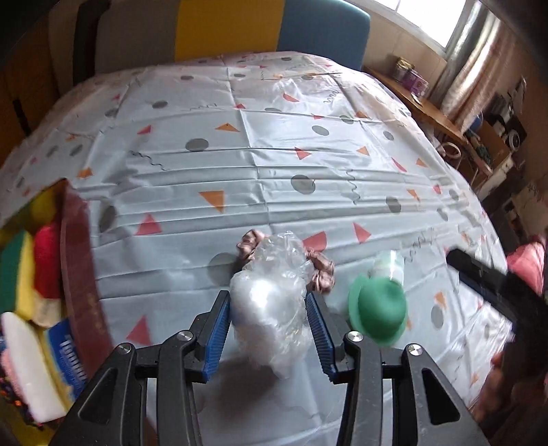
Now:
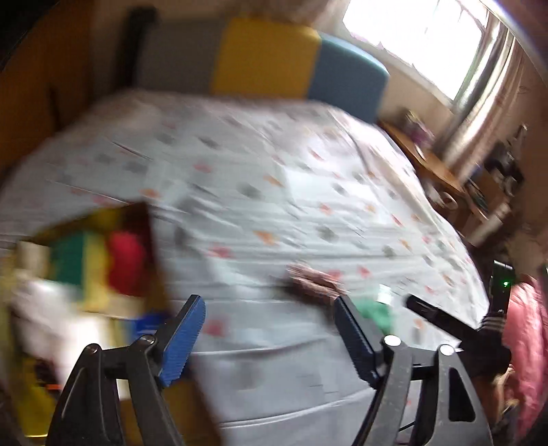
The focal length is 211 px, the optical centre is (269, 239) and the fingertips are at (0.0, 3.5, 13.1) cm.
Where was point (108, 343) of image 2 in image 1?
[40, 356]
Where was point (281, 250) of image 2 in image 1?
[237, 214]
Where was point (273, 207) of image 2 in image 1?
[230, 161]
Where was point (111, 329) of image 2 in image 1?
[39, 341]
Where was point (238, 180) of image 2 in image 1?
[188, 137]
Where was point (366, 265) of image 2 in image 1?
[364, 224]
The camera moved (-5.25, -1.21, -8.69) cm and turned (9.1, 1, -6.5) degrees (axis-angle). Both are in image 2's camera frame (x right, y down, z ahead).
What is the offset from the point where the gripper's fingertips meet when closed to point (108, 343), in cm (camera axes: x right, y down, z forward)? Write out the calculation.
In image 1: (40, 356)
Lens distortion: too large to triangulate
Estimated depth ≈ 14.3 cm
Right of the camera ≈ -15.9 cm
Down from the camera ≈ 10.2 cm
From the fingertips = (right, down, depth) − fingertips = (-15.9, 10.2, 14.3) − (0.0, 3.5, 13.1) = (-15.9, 6.7, 1.2) cm
Would closing now pinch that exact spot? no
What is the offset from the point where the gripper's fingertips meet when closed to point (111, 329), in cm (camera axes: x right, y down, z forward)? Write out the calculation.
In image 1: (39, 341)
Lens distortion: too large to triangulate
Estimated depth ≈ 15.4 cm
Right of the camera ≈ -16.0 cm
Down from the camera ≈ 9.1 cm
From the fingertips = (right, down, depth) − fingertips = (-16.0, 9.1, 15.4) − (0.0, 3.5, 13.1) = (-16.0, 5.6, 2.3) cm
Would closing now pinch that exact spot? no
